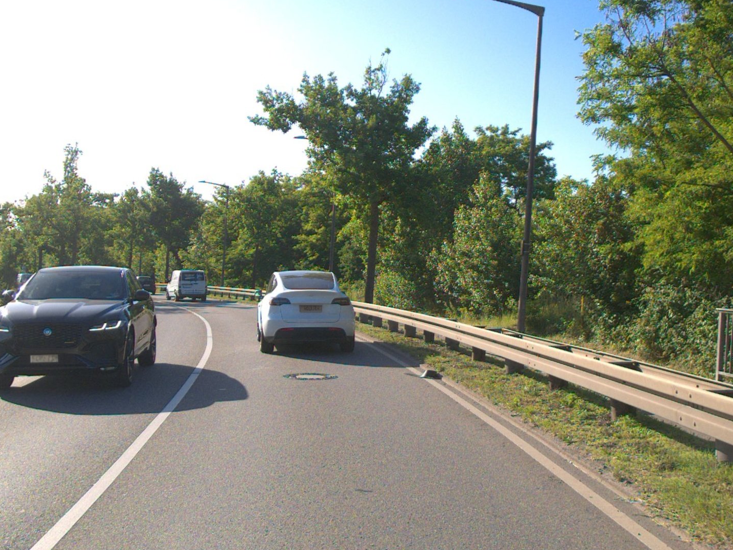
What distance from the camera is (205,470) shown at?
259 inches

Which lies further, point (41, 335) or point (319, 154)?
point (319, 154)

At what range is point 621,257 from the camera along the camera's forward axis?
17391mm

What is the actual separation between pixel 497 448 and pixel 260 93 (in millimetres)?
20669

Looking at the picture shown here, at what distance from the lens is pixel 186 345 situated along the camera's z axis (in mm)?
18571

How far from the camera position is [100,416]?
9182 mm

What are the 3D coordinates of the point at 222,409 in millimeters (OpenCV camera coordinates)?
(-1668, 1489, 9604)

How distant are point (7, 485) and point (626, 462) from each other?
4739 mm

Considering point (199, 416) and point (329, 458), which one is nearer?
point (329, 458)

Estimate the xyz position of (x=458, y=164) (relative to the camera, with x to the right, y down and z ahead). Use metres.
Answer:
(4.29, -4.88, 38.52)

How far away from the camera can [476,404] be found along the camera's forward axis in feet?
33.0

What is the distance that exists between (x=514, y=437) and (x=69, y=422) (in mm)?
4647

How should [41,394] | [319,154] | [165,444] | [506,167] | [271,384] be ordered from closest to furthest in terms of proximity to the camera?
[165,444], [41,394], [271,384], [319,154], [506,167]

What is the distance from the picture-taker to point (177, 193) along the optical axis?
233 feet

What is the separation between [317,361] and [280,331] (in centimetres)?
103

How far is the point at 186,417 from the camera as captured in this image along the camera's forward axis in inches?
356

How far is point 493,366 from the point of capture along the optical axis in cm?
1279

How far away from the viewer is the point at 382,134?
25837 mm

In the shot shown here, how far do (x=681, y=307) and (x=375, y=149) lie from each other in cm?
1250

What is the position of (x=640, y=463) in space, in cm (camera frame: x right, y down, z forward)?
(211, 138, 639)

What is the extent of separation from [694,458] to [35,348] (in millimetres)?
8627

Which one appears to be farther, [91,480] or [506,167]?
[506,167]

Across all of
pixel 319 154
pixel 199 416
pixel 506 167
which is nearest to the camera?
pixel 199 416
